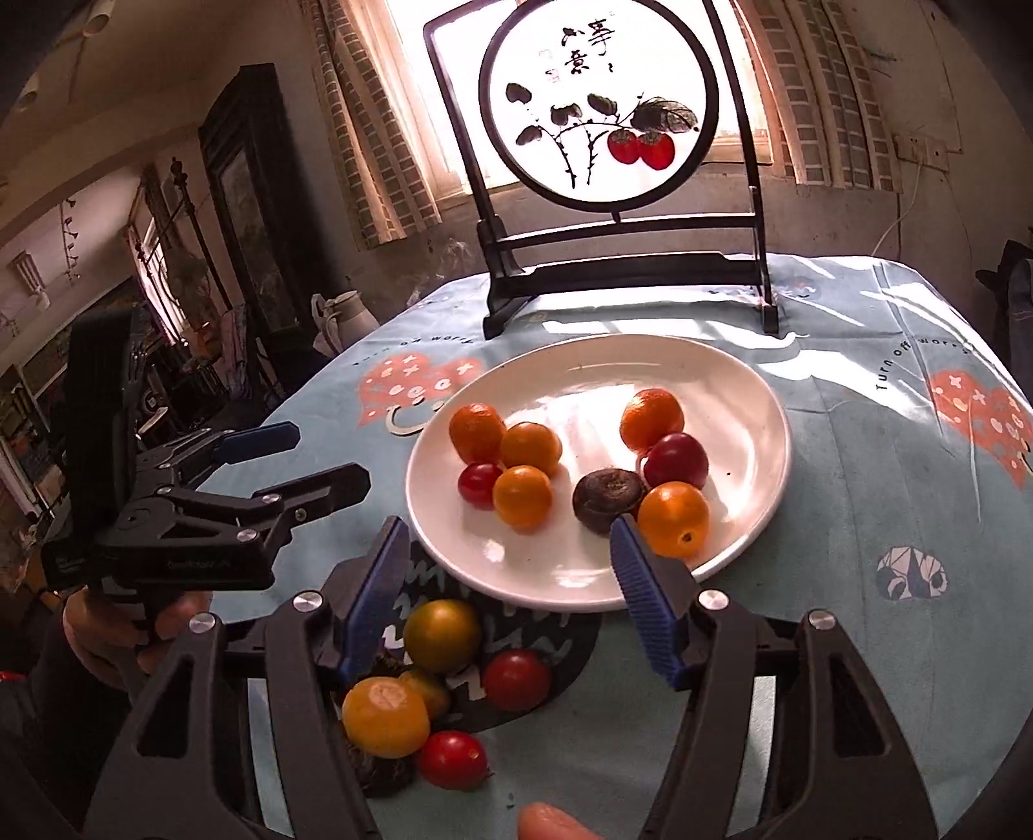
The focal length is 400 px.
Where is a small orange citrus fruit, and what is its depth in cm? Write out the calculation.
Pixel: (521, 494)
Edge pixels: (522, 465), (522, 530)
Size in the image = 530 − 465 = 65 px
Physical size ≈ 3.7 cm
Depth = focal length × physical size / size in the image = 400 × 3.7 / 65 = 22.8 cm
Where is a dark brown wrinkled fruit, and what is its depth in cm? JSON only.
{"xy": [611, 491], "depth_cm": 20.8}
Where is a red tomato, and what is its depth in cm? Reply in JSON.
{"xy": [460, 751], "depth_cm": 12.1}
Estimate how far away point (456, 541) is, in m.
0.23
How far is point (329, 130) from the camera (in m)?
0.91
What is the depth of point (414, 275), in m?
1.35
